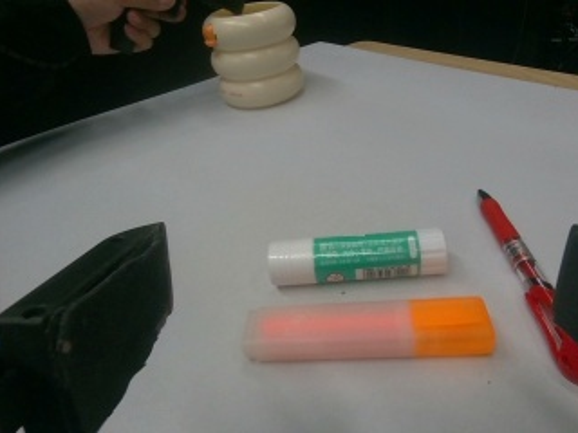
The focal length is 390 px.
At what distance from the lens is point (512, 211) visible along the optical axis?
0.243 m

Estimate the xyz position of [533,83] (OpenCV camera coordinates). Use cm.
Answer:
(25.8, -14.0, 39.1)

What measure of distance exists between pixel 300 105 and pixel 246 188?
168mm

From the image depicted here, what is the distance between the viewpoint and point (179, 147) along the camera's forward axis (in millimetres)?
410

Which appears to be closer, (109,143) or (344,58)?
(109,143)

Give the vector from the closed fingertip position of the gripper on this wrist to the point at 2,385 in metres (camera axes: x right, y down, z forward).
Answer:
(-0.057, 0.017, -0.054)

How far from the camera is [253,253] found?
257mm

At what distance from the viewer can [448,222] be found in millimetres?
246

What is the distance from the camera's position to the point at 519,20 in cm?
128.3

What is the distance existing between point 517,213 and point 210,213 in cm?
21.5

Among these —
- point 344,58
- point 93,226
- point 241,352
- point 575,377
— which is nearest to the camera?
point 575,377

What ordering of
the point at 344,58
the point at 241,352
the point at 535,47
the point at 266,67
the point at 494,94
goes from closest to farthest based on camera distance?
the point at 241,352 < the point at 494,94 < the point at 266,67 < the point at 344,58 < the point at 535,47

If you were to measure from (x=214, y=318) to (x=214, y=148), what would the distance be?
216 mm

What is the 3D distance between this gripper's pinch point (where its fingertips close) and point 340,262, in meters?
0.099

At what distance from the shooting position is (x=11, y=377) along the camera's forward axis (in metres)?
0.059

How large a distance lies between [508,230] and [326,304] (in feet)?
0.374

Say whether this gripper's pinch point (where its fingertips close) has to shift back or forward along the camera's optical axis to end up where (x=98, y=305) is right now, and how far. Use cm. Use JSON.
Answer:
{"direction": "back", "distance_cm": 4.6}

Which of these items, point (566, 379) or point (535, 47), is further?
point (535, 47)

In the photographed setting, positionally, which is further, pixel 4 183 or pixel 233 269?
pixel 4 183

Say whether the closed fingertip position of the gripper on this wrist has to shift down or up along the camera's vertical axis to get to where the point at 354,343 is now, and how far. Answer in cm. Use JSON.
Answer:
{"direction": "down", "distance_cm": 5.1}

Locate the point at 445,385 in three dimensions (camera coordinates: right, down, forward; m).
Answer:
(0.068, 0.073, 0.165)

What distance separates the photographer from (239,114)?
457mm

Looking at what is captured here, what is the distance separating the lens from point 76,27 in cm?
39.0

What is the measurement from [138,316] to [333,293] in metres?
0.154

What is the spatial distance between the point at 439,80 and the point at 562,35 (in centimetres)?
152.9

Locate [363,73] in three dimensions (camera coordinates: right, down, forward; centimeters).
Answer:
(9.8, -18.6, 50.3)

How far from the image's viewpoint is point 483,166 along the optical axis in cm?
28.8
